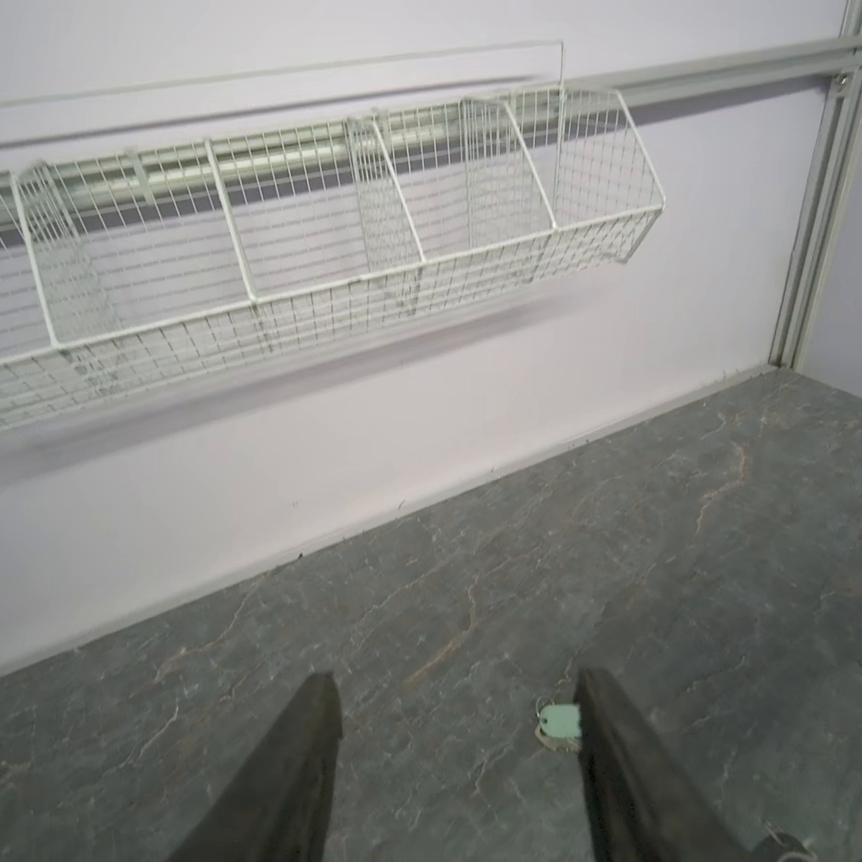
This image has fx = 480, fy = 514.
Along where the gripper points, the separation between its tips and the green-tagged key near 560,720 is 17.5 cm.
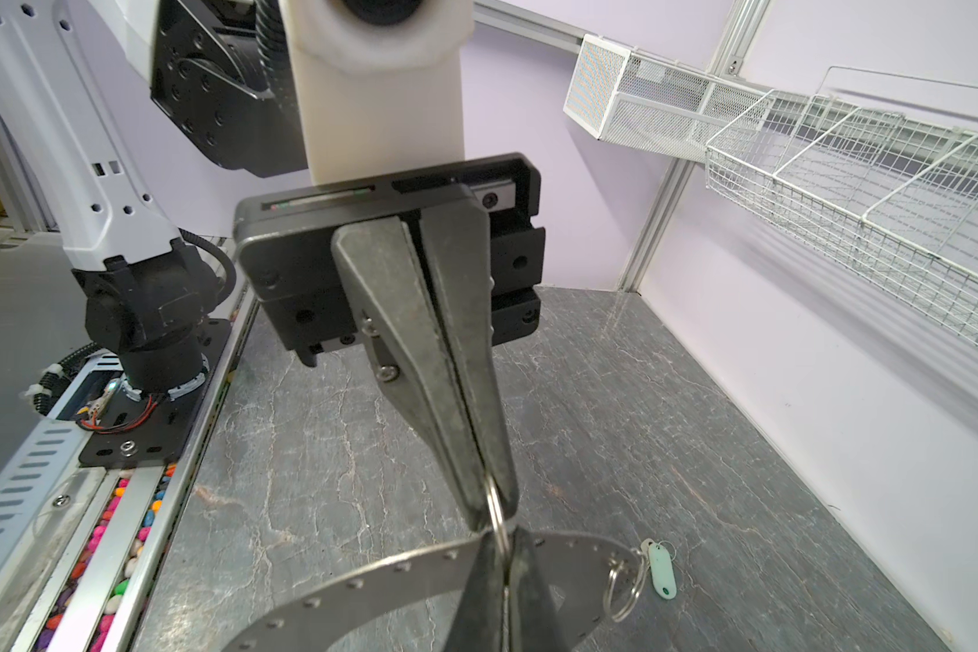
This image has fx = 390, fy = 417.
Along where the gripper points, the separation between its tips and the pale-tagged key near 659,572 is 18.3 cm.
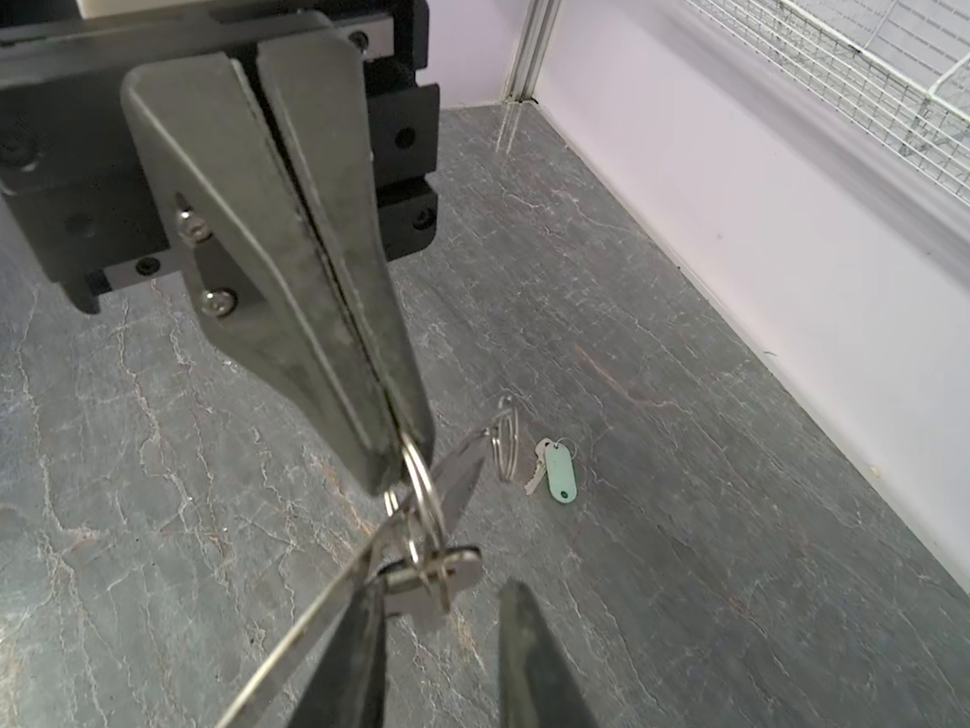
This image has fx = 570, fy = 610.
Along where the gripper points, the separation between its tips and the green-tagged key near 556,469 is 30.1 cm.
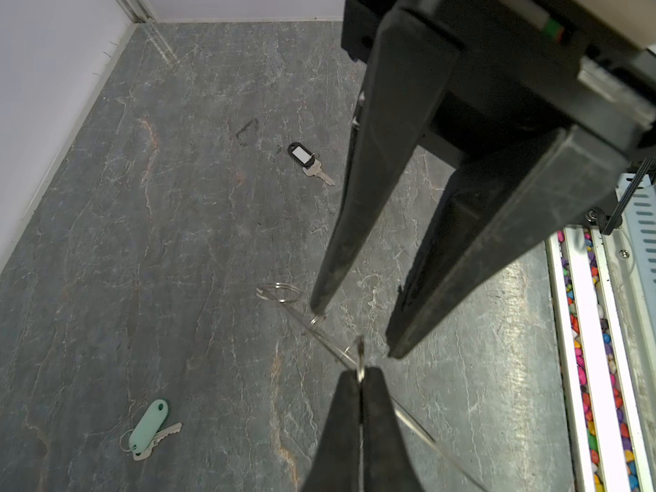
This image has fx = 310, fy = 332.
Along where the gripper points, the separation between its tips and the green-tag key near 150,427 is 13.5 cm.
